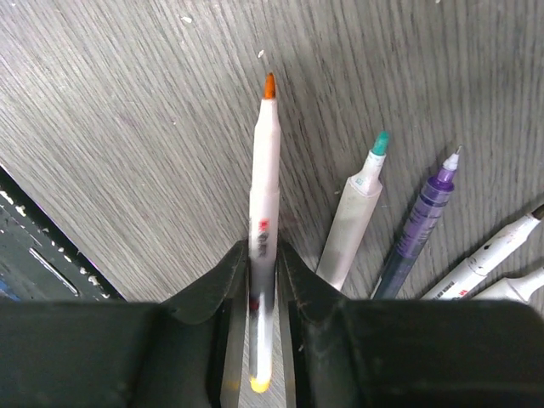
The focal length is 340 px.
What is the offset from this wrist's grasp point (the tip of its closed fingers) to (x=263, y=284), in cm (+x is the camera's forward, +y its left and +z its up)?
(-2.3, -0.1, -1.1)

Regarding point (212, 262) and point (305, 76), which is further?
point (212, 262)

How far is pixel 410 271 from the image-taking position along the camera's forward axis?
0.486 feet

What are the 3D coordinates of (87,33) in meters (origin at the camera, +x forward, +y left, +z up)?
(0.104, 0.057, 0.055)

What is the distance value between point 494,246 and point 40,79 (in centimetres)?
17.6

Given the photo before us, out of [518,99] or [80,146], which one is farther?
[80,146]

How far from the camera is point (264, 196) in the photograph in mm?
113

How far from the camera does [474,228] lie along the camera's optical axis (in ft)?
0.423

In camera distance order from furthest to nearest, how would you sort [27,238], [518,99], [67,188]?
[27,238], [67,188], [518,99]

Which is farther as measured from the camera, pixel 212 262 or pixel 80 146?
pixel 212 262

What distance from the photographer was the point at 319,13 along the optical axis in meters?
0.092

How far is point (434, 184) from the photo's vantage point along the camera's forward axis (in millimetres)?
112

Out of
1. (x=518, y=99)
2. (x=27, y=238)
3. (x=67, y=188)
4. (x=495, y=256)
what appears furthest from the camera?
(x=27, y=238)

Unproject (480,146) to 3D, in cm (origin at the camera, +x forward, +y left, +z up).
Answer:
(10.9, -7.0, 2.0)

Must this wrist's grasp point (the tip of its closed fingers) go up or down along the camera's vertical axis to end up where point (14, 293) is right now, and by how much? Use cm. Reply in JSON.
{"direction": "down", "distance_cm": 3.5}

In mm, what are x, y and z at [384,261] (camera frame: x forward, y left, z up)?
(146, -51, -23)

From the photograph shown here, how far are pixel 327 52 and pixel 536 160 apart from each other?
0.078 meters

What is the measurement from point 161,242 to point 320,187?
8.1cm

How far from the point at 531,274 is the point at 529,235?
0.061 feet

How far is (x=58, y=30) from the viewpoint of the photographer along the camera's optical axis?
0.104 meters

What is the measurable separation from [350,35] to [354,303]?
85 millimetres

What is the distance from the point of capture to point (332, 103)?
0.107 meters

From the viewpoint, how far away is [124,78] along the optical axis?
111 mm

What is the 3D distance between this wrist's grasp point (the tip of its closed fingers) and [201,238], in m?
0.028

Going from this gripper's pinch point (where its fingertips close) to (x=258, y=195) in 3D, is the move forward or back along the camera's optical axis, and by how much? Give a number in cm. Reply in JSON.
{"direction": "back", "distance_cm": 3.6}

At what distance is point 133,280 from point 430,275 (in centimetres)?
14.9

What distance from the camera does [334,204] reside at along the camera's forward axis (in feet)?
0.431
